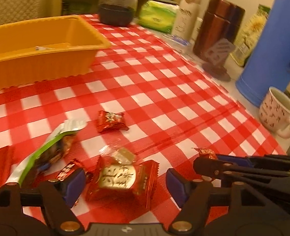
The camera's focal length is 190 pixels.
1. I want to know how far the gold label seen at [122, 180] is from the camera. Tell me briefly.
Around 16.3 cm.
2. The green-edged pouch seen at [47, 152] further away than the ribbed orange plastic tub seen at [29, 48]?
no
3. Estimate depth: pixel [92, 92]. Tell me briefly.
Depth: 29.4 cm.
4. Judging from the image, how far is the ribbed orange plastic tub seen at [29, 48] from the green-edged pouch seen at [47, 152]? Tell me briefly.
That's roughly 32.3 cm.
